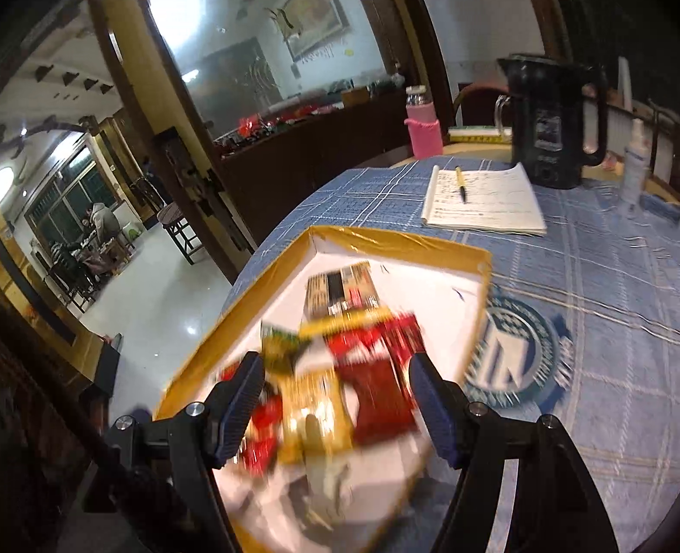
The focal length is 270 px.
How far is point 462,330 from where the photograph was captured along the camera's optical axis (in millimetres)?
216

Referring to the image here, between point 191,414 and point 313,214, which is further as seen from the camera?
point 313,214

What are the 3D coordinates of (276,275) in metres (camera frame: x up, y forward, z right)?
(0.002, 0.311, -0.075)

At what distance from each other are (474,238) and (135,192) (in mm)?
5500

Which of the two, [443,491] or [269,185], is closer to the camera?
[443,491]

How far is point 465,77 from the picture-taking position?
4.149 feet

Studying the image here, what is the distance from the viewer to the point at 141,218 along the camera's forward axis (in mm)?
3991

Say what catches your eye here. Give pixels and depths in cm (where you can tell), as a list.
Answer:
- black kettle (551, 119)
- brown cracker pack (341, 288): 25.4 cm
- pen (462, 187): 37.5 cm

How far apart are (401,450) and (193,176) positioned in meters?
1.314

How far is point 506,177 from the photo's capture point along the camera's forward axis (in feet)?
1.192

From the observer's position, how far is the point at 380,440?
0.163 meters

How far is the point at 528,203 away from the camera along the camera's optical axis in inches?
11.73

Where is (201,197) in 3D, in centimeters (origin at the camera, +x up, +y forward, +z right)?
(38.7, 112.6, -66.5)

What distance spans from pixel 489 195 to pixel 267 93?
124.8cm

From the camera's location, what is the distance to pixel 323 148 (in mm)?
1223

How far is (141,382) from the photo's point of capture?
1.352 meters

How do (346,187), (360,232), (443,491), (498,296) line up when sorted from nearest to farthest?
(443,491) → (498,296) → (360,232) → (346,187)

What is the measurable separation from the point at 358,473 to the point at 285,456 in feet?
0.183
